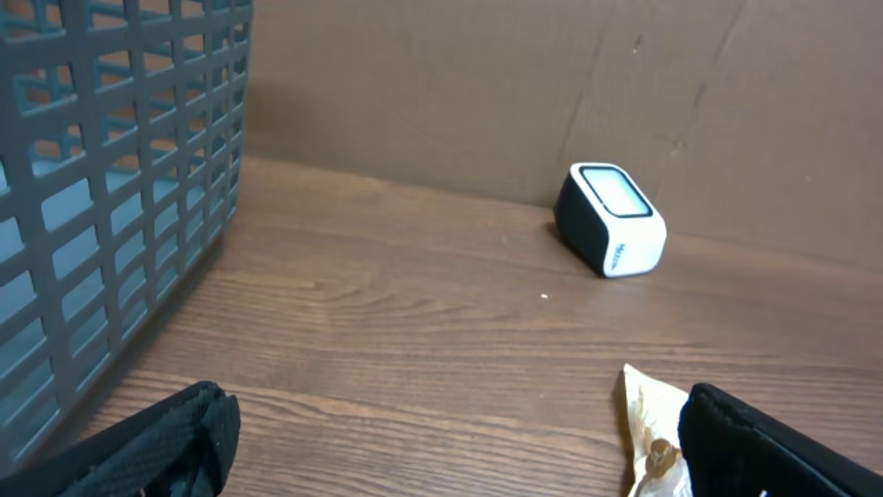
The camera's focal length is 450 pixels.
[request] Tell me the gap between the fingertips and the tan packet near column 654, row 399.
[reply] About 10.1 inches.
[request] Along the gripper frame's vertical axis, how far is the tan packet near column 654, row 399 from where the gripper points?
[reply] 5.9 inches down.
